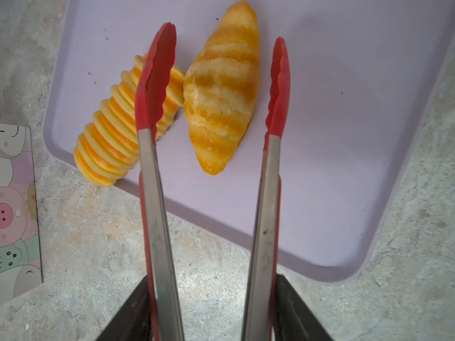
Measured from the gripper's fingertips, which is closer: the striped loaf seen at (222, 91) or the flat lilac tray seen at (348, 125)?
The striped loaf
Determine whether the ribbed loaf seen at (119, 128) must move left or right to become horizontally centred in the image.
Right
Quick check: if the gripper pushes 28 cm straight ahead, do the fingertips go beyond the ribbed loaf seen at (119, 128)?
Yes
